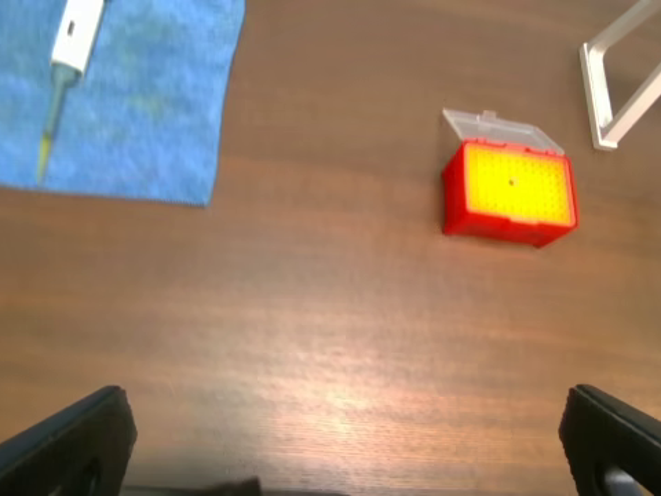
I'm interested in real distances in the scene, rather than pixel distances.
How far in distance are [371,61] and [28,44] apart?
1.246 feet

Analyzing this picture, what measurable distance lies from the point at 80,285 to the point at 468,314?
0.369m

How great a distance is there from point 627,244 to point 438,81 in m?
0.301

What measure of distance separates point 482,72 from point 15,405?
0.619 meters

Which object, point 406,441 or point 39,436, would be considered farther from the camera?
point 406,441

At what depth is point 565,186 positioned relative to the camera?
462mm

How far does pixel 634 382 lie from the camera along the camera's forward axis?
1.502 feet

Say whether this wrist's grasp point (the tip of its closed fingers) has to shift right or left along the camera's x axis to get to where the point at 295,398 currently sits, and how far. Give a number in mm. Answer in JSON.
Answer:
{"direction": "left", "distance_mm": 32}

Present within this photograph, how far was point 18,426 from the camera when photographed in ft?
1.148

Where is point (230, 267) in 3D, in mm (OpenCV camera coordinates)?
(-95, 19, 427)

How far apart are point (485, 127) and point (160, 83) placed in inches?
15.01

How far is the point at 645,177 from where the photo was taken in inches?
22.35

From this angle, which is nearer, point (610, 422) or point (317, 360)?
point (610, 422)

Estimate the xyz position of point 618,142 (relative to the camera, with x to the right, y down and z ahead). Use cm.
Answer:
(38.2, -13.9, 58.1)

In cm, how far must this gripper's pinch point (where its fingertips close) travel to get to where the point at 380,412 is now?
32.9

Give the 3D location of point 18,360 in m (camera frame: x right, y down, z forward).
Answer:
(-0.257, 0.092, 0.367)

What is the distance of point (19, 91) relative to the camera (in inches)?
17.81

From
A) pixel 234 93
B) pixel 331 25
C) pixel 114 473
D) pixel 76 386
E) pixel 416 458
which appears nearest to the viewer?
pixel 114 473

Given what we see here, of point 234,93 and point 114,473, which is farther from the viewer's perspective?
point 234,93

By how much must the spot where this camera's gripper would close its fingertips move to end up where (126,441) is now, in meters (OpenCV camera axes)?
(-0.047, 0.007, 0.004)

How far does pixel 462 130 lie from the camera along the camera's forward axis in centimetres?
53.7

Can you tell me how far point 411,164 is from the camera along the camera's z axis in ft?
1.669

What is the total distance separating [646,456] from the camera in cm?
6.7

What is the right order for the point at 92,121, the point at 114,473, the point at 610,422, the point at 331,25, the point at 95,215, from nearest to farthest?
the point at 610,422
the point at 114,473
the point at 95,215
the point at 92,121
the point at 331,25

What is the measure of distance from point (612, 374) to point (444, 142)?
1.016 feet

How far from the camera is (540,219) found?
44.0 cm

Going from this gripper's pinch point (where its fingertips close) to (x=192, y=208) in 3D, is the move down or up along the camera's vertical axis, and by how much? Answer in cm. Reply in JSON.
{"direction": "up", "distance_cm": 7.5}
